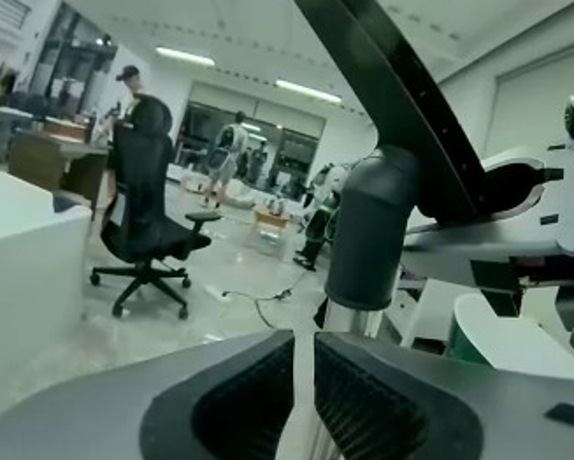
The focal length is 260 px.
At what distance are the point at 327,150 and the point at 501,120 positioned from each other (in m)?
3.066

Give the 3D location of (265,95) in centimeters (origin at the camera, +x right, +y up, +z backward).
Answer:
(-40.8, 241.5, -441.2)

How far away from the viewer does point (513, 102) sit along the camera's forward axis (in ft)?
5.672

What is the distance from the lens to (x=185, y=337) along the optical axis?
1345 millimetres

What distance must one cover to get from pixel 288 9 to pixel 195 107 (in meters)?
2.726

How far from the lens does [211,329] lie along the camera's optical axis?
1.494 m

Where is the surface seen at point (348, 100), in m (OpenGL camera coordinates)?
(1.097, 2.328, -4.350)

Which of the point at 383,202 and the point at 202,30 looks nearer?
the point at 383,202

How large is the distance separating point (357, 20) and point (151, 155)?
127.3 cm

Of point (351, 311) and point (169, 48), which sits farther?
point (169, 48)

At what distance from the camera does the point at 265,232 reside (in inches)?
153.90

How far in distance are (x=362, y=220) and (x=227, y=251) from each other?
9.064 feet

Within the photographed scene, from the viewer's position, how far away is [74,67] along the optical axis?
3708mm

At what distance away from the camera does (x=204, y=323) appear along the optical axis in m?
1.518

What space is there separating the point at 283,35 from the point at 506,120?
312.1 cm

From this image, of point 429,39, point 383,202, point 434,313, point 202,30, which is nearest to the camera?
point 383,202

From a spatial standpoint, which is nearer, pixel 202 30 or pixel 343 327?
pixel 343 327

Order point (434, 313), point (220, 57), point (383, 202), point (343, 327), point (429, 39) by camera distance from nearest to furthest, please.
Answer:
point (383, 202)
point (343, 327)
point (434, 313)
point (429, 39)
point (220, 57)

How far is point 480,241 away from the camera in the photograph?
103 millimetres

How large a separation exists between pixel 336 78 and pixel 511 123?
3225 millimetres

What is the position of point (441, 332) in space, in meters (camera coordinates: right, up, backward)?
(1.069, -0.749, -1.656)

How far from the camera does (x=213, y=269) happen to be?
7.456ft

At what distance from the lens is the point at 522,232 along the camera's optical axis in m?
0.091
